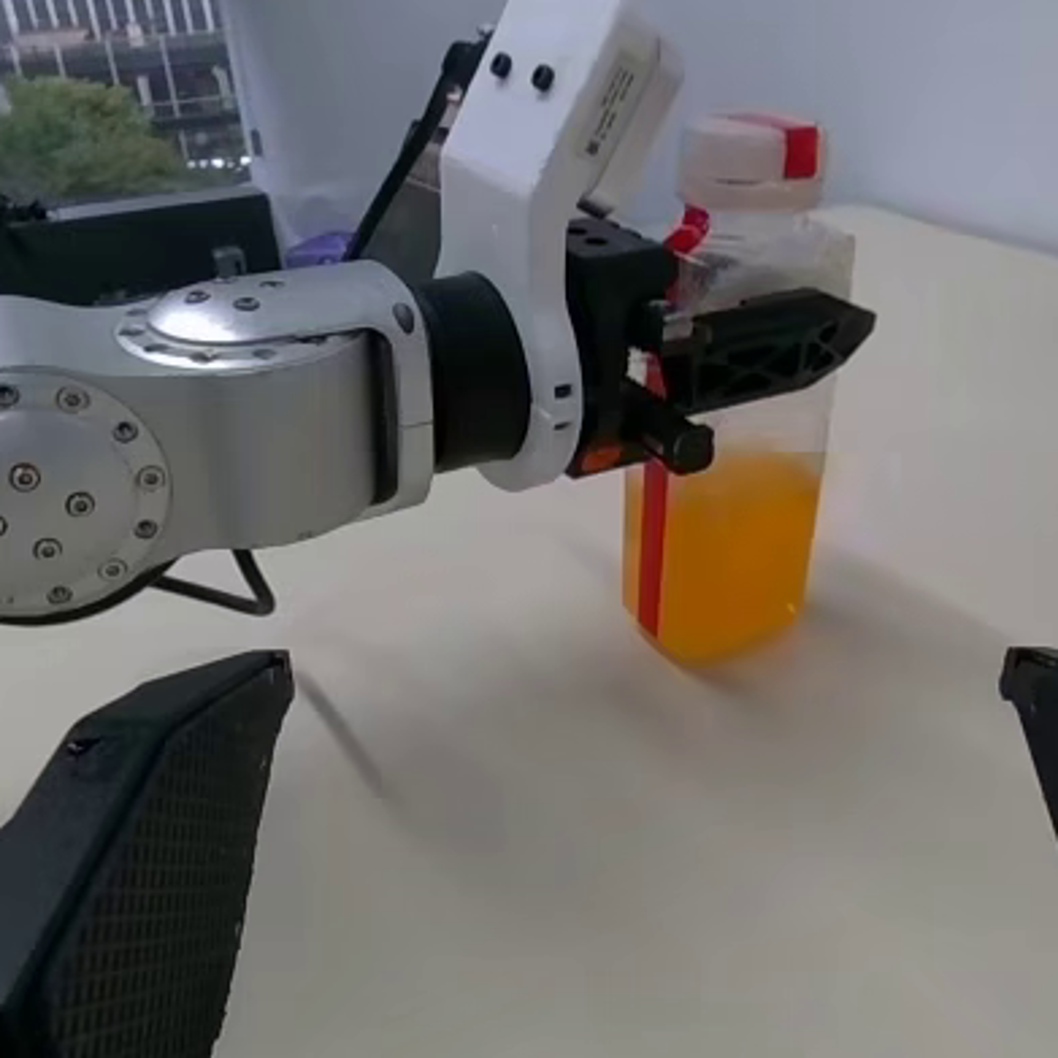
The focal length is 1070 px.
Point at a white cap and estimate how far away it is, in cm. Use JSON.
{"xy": [745, 161], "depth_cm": 27.2}
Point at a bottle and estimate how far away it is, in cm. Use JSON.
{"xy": [721, 539], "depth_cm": 32.4}
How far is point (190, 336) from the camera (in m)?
0.218
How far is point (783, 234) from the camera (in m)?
0.280
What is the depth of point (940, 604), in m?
0.368
